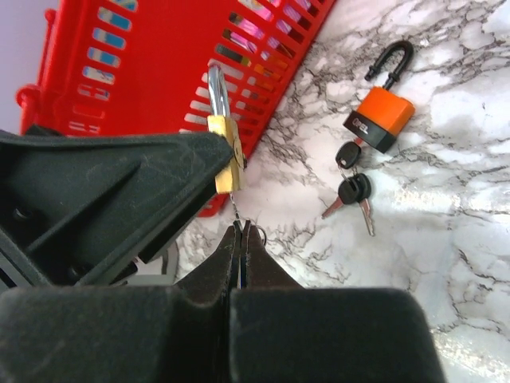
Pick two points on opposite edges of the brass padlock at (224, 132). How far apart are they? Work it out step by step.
Actual span ≈ 5.3 cm
Edges: (216, 65), (232, 191)
Apparent span = √((232 − 216)² + (191 − 65)²) = 127 px
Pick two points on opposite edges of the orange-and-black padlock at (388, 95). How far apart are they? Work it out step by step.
Actual span ≈ 8.6 cm
Edges: (366, 141), (413, 47)
Apparent span = √((413 − 366)² + (141 − 47)²) = 105 px
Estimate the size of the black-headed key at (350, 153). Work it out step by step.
Actual span ≈ 2.3 cm
Edges: (338, 165), (358, 146)
Apparent span = √((358 − 338)² + (165 − 146)²) = 28 px
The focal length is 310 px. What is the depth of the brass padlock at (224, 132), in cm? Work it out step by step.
Depth = focal length × actual span / apparent span = 310 × 5.3 / 127 = 12.9 cm
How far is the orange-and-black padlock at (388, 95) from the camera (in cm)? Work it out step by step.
Depth = focal length × actual span / apparent span = 310 × 8.6 / 105 = 25.4 cm
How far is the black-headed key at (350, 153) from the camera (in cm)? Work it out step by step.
Depth = focal length × actual span / apparent span = 310 × 2.3 / 28 = 25.5 cm
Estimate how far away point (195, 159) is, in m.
0.12
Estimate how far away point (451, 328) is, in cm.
20.3
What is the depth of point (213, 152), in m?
0.12
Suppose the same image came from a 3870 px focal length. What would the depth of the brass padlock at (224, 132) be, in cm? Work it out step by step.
Depth = focal length × actual span / apparent span = 3870 × 5.3 / 127 = 161.5 cm
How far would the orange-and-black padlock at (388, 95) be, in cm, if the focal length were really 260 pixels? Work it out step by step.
Depth = focal length × actual span / apparent span = 260 × 8.6 / 105 = 21.3 cm
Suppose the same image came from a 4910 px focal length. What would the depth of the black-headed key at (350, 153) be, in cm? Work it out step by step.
Depth = focal length × actual span / apparent span = 4910 × 2.3 / 28 = 403.3 cm
